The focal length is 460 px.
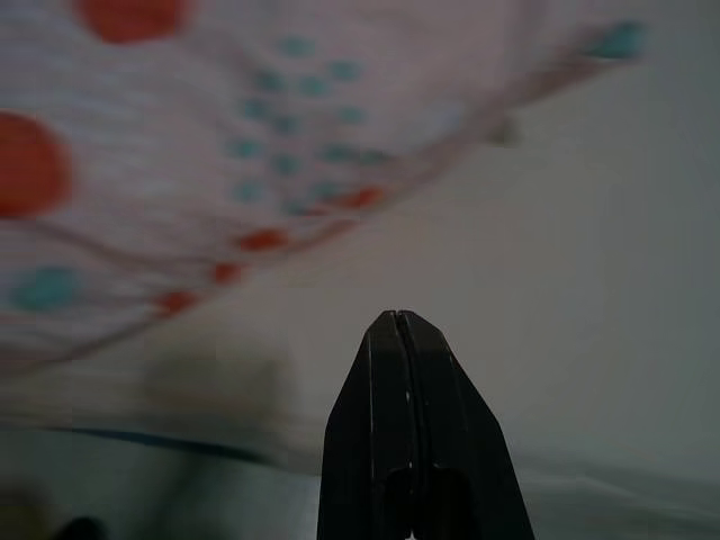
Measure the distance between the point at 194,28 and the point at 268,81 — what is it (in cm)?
5.0

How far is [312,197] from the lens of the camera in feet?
0.947

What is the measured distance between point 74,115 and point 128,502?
62.5 centimetres

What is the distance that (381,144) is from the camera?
0.916 ft

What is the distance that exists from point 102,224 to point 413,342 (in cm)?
21.4

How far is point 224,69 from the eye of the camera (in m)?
0.254

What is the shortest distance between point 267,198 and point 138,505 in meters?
0.612

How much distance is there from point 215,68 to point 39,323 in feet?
0.561

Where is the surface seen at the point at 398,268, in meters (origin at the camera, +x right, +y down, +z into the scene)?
(0.031, 0.004, 0.351)

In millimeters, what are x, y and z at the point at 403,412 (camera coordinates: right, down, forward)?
(7, 24, 75)

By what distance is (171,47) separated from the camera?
0.825 feet

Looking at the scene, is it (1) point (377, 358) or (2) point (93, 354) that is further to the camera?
(2) point (93, 354)

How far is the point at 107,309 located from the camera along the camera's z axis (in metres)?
0.270

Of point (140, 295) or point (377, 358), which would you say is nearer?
point (377, 358)

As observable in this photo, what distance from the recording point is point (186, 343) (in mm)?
310

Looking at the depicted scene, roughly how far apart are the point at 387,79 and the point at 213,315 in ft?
0.630

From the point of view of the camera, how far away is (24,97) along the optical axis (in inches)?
9.07

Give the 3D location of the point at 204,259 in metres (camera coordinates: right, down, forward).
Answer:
(-0.097, -0.003, 0.287)

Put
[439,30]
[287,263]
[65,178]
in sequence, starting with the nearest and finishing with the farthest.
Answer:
1. [65,178]
2. [439,30]
3. [287,263]

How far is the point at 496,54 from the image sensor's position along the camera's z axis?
276 millimetres

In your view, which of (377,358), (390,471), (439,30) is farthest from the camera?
(439,30)

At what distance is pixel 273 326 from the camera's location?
1.049 ft
